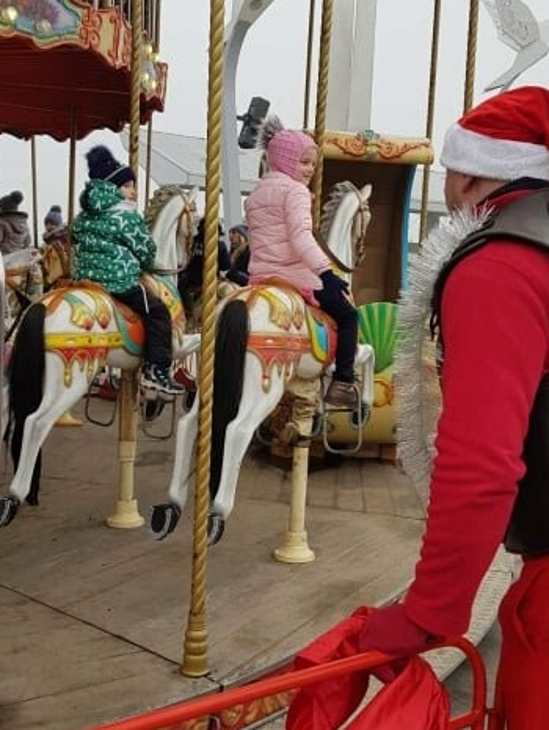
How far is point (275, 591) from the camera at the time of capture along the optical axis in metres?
3.70

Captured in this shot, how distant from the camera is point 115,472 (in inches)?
232

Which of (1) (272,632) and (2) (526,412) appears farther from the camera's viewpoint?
(1) (272,632)

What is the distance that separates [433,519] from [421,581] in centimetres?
11

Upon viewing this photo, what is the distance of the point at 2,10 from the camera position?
13.7ft

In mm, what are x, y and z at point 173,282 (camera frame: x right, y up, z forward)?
(-541, 440, 4972)

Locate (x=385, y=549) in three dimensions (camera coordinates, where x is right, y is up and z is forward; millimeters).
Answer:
(512, -856, 4425)

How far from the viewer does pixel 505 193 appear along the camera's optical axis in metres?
1.64

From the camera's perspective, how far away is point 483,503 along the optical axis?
142cm

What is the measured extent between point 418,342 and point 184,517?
327 centimetres

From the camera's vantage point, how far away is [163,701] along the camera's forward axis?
266cm

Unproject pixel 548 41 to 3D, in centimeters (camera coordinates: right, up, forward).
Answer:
(637, 755, 2188)

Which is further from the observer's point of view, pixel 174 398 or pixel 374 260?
pixel 374 260

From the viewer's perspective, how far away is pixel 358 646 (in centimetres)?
160

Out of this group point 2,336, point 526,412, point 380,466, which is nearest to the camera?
point 526,412

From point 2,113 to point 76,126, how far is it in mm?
982

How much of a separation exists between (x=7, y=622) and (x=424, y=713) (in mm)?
2123

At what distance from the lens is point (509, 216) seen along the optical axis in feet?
5.05

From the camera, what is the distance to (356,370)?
5068 millimetres

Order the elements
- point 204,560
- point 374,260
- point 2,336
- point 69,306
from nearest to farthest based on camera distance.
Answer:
1. point 2,336
2. point 204,560
3. point 69,306
4. point 374,260

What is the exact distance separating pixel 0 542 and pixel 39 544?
0.18 metres

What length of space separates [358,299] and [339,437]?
11.1 feet

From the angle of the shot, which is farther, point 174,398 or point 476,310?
point 174,398
